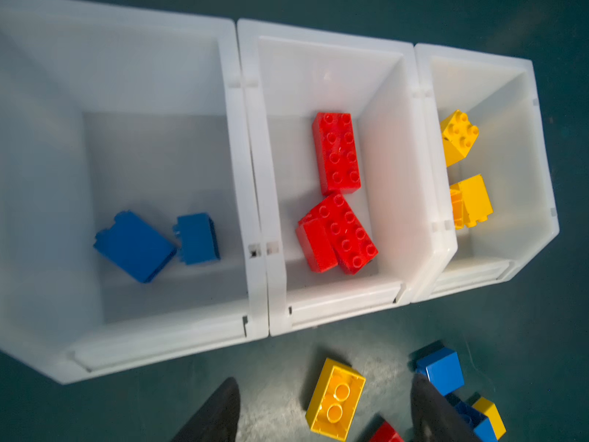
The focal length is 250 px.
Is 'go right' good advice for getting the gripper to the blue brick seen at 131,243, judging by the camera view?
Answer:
no
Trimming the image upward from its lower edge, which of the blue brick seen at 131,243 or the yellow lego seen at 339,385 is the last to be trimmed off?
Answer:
the blue brick
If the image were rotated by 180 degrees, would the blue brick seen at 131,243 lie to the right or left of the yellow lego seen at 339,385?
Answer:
right
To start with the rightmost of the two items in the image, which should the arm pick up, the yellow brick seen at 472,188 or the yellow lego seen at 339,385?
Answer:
the yellow brick
